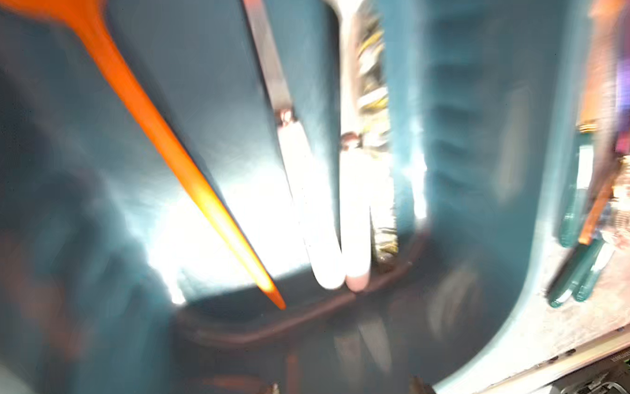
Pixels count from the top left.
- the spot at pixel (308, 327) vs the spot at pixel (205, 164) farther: the spot at pixel (308, 327)
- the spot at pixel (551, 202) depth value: 10.5 cm
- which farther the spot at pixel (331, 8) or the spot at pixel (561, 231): the spot at pixel (561, 231)
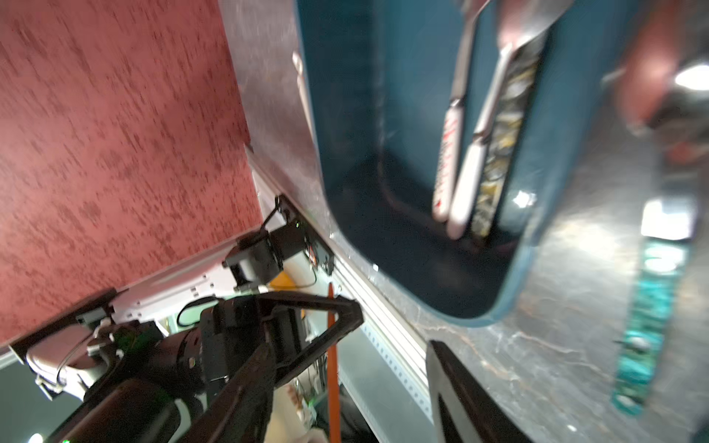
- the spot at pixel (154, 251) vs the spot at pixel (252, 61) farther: the spot at pixel (154, 251)
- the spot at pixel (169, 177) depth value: 59.7 cm
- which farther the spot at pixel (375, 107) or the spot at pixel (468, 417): the spot at pixel (375, 107)
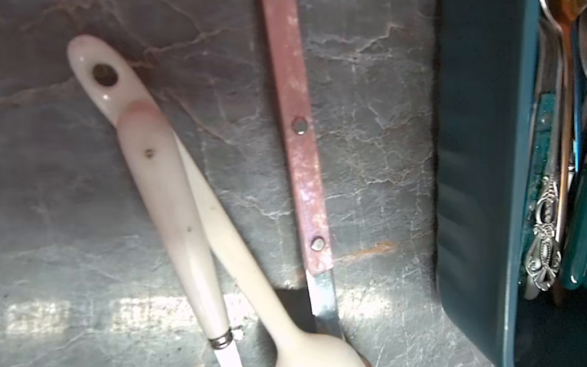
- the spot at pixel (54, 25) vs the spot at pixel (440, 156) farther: the spot at pixel (440, 156)
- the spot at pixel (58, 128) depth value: 14.3 cm
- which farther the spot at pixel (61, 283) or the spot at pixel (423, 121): the spot at pixel (423, 121)
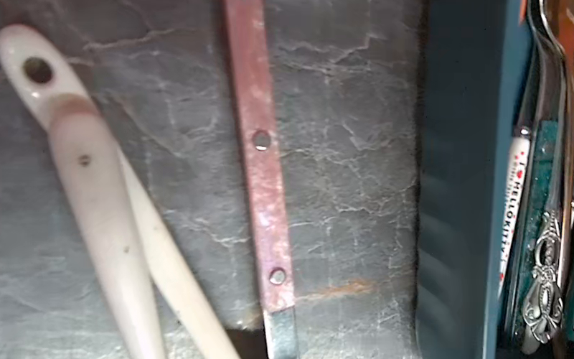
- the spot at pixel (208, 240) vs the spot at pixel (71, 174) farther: the spot at pixel (208, 240)
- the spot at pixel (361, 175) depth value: 20.0 cm
